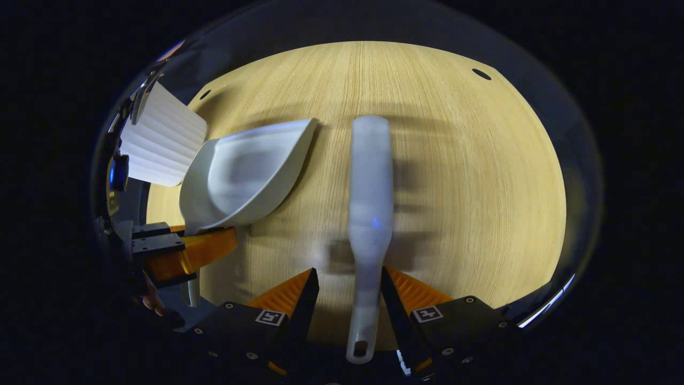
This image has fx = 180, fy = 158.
1. Am I right that point <407, 280> is closer to the camera than point <246, 189>, or not? True or false?
true
2. Which is more close to camera, point <235, 216> or point <270, 166>?
point <235, 216>
3. What's farther from the viewpoint: point <352, 293> or point <215, 147>?
point <215, 147>
